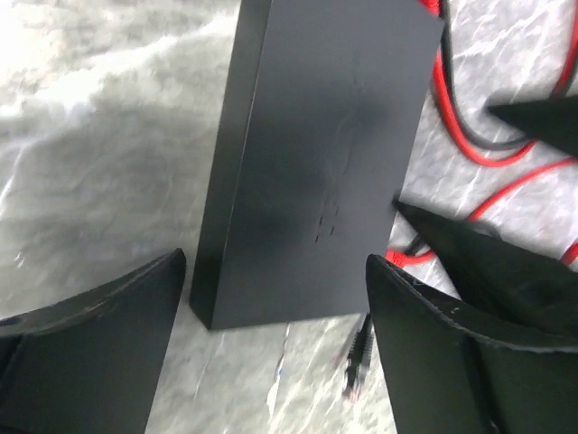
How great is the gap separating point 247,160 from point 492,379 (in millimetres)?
103

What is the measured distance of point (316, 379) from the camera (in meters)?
0.229

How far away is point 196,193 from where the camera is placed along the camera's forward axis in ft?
0.495

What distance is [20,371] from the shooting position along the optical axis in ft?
0.199

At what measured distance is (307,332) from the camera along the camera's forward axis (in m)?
0.212

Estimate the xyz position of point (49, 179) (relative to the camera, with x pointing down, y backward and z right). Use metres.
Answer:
(-0.014, -0.119, -0.081)

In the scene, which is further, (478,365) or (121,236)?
(121,236)

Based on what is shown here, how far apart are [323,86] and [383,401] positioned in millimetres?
255

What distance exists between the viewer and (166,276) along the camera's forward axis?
13.0 centimetres

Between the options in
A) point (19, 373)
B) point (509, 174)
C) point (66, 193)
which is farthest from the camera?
point (509, 174)

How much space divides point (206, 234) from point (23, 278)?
66mm

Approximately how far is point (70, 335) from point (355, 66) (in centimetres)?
14.1

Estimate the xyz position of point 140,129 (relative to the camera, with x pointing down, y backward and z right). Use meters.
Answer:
(-0.034, -0.132, -0.055)

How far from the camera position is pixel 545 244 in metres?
0.414

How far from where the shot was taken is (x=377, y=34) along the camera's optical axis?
154 mm

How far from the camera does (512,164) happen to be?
31.2cm

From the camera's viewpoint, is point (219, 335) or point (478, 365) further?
point (219, 335)

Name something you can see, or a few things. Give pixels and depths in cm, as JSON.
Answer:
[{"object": "switch", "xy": [316, 154], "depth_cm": 15.1}, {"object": "black plug", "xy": [355, 357], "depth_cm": 22.9}]
